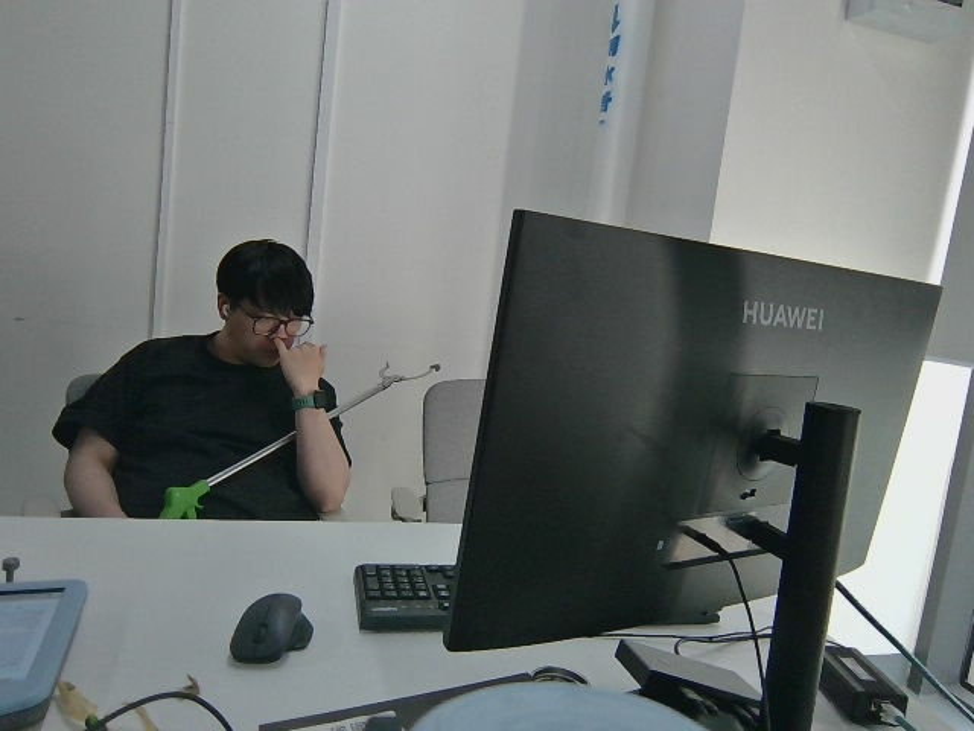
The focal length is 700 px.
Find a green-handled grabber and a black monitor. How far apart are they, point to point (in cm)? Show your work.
Green-handled grabber: at (180, 503), depth ≈ 123.5 cm
Black monitor: at (650, 351), depth ≈ 51.7 cm
Offset in the image plane ≈ 70.8 cm
Depth offset = 123.5 - 51.7 = 71.8 cm
Distance = sqrt(offset in the image plane^2 + depth offset^2) = sqrt(70.8^2 + 71.8^2) = 100.8 cm
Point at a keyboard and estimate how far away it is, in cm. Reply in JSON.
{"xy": [401, 597], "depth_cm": 81.6}
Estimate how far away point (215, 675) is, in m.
0.66
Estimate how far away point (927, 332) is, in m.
0.71
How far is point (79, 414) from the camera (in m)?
1.41
